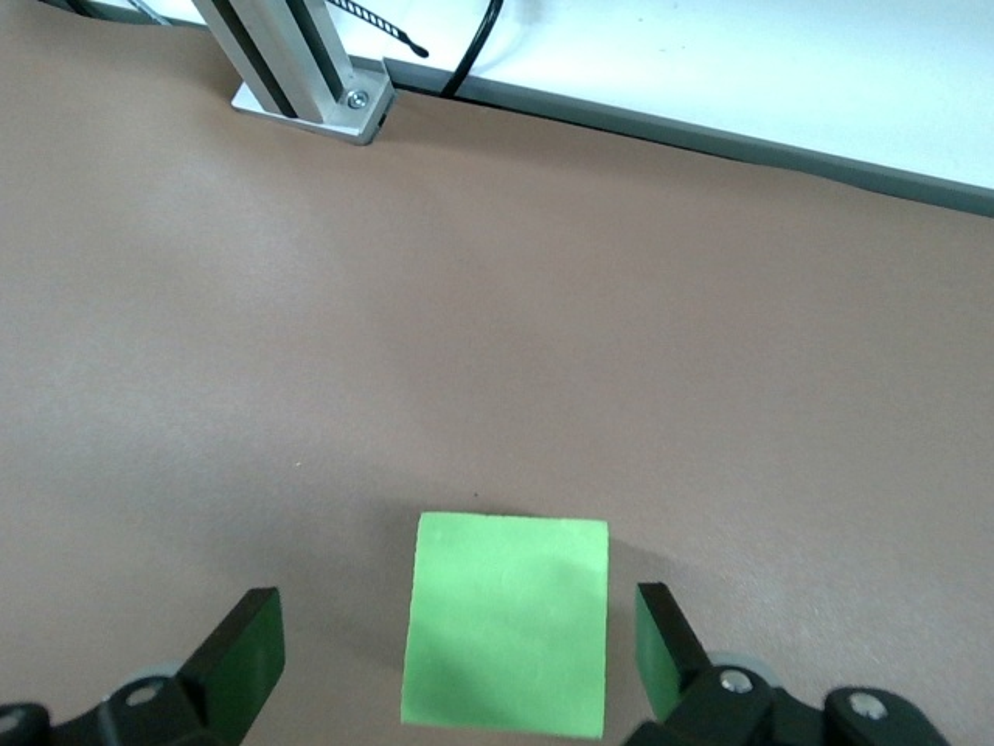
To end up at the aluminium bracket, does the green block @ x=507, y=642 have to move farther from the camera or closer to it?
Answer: farther
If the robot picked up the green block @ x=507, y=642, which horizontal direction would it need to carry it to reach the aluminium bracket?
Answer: left
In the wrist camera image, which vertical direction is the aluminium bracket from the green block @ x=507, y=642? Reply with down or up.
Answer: up
